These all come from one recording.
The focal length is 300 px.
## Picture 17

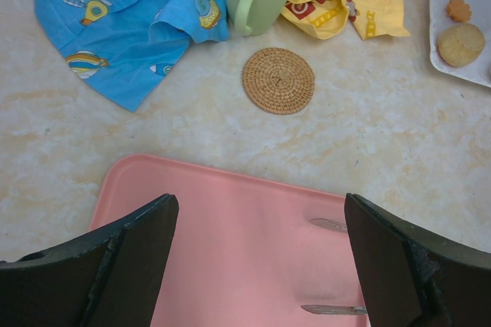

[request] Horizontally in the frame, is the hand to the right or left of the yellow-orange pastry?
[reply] left
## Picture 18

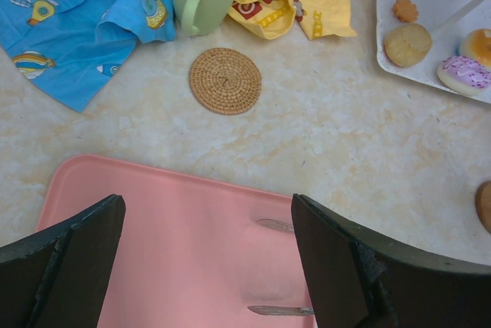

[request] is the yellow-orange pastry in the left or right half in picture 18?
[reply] right
